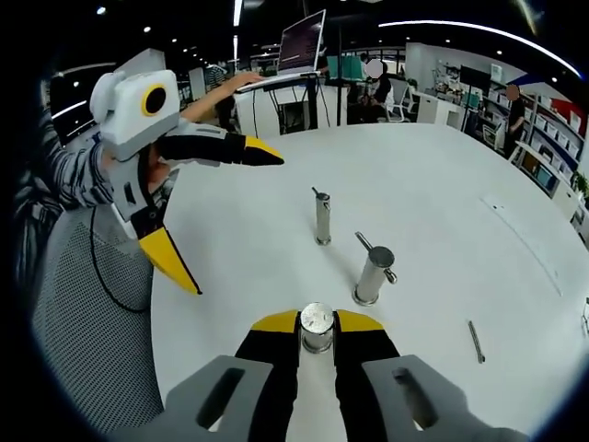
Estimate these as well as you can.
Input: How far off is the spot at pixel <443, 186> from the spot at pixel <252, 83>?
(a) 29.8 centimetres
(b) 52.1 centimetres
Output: (b)
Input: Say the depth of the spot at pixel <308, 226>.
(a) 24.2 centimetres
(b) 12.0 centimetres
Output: (a)
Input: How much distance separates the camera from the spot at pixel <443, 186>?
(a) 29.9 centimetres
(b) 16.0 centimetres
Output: (a)
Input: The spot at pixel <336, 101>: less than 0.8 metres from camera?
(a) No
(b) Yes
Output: (a)
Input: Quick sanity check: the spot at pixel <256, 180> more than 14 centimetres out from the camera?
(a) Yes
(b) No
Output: (a)
